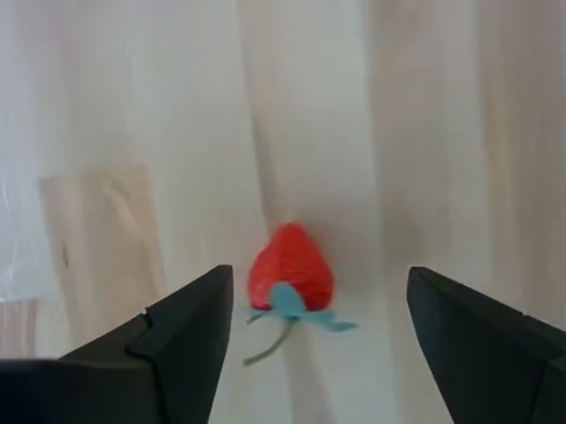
How much space is there between your fingertips and the red toy strawberry @ [290, 265]?
[a] 3.0 centimeters [b] 1.6 centimeters
Answer: a
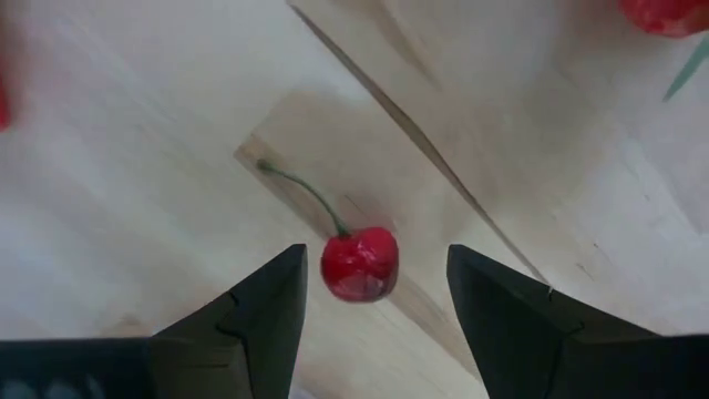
How much space is there between your fingertips and the cherry @ [359, 264]?
Answer: 1.1 centimeters
